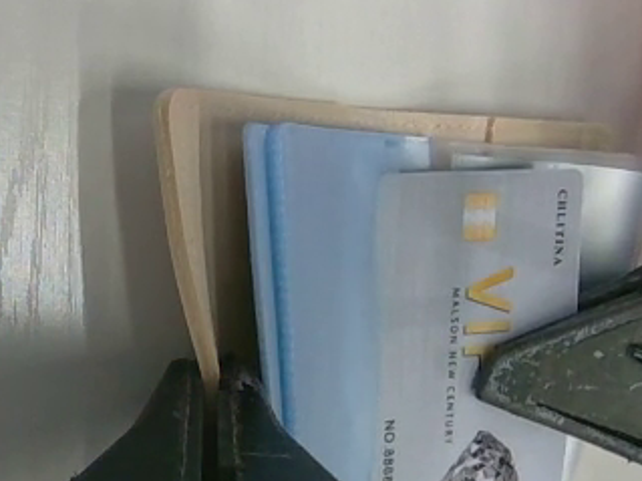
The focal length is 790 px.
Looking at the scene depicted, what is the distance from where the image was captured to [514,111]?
0.718 feet

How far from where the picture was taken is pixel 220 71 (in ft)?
0.48

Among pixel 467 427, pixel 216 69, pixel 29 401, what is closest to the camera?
pixel 29 401

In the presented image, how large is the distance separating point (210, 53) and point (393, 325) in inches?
2.72

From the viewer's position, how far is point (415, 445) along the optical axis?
180 mm

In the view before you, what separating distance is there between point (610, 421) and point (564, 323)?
26 mm

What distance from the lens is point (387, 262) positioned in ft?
0.55

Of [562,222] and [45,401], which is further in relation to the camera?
[562,222]

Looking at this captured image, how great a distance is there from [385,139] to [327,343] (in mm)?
42

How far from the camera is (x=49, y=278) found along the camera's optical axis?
4.97 inches

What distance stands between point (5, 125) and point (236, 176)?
0.147 ft

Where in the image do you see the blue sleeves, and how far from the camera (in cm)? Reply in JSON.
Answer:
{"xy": [331, 278], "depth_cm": 15.5}

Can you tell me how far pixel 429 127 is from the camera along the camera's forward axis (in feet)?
0.63

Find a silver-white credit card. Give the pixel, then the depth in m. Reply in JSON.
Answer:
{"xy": [473, 339], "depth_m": 0.186}

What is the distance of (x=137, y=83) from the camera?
13.5 cm

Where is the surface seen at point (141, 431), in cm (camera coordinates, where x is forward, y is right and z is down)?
(10.1, -2.4, 2.5)

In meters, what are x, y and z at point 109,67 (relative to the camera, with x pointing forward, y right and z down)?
(0.130, -0.036, -0.029)

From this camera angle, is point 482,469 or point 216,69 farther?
point 482,469

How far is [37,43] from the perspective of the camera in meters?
0.12
